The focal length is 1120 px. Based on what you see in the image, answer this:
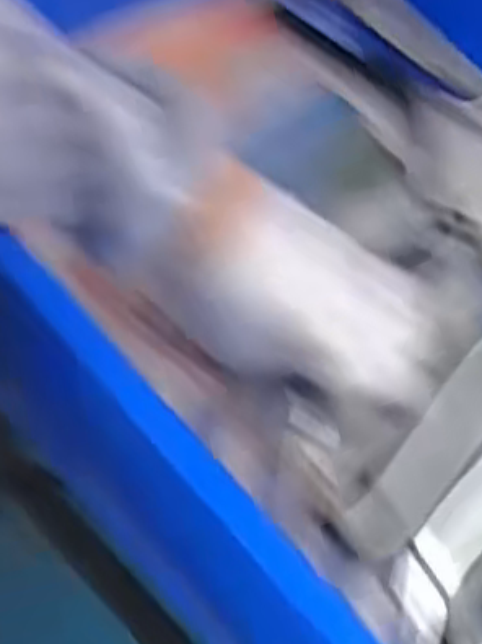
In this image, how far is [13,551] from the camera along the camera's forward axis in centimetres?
108.6

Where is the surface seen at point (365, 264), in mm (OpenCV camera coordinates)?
(56, -25, 498)

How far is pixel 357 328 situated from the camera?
491 millimetres

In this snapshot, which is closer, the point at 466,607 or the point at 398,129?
the point at 466,607

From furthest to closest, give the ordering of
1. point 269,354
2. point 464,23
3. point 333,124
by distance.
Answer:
point 464,23 > point 333,124 > point 269,354

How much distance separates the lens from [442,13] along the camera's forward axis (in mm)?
738

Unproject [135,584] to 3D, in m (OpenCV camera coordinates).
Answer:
(-0.095, 0.238, 1.072)

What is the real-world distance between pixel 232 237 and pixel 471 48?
0.373 meters

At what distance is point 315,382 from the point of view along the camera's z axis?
19.53 inches

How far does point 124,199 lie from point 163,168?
0.085ft

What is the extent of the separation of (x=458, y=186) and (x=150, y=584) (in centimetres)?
56.0

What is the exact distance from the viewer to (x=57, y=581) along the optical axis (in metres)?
1.084

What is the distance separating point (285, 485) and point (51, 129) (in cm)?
21.1

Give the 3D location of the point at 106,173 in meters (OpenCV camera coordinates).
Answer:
(-0.051, -0.056, 0.425)

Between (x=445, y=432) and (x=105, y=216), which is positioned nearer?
(x=105, y=216)

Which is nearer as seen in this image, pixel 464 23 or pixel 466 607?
pixel 466 607

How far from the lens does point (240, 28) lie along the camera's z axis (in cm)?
69.6

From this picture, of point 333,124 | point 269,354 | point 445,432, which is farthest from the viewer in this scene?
point 333,124

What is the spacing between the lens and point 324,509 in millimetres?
522

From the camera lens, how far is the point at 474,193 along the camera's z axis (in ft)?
2.130

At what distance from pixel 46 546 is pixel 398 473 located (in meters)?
0.614

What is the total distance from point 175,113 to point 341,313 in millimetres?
112

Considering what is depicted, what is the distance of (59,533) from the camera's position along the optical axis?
1.072 meters
